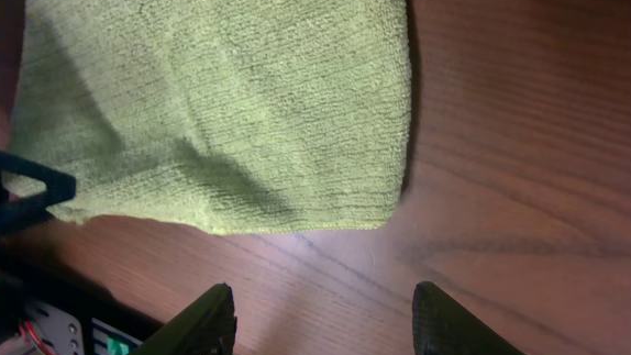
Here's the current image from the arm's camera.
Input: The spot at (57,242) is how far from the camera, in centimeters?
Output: 32.6cm
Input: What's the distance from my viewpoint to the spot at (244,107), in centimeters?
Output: 20.9cm
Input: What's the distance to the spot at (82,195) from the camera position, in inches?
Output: 9.5in
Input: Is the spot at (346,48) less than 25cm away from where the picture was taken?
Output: Yes
